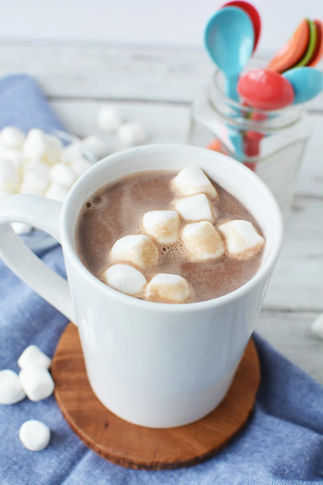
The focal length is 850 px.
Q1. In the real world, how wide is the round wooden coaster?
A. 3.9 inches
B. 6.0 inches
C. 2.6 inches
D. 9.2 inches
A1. A

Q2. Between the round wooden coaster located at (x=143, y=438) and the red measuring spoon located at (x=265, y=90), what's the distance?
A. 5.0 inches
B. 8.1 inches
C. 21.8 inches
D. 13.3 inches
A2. B

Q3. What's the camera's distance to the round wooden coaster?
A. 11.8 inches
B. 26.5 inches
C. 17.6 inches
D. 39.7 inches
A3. C

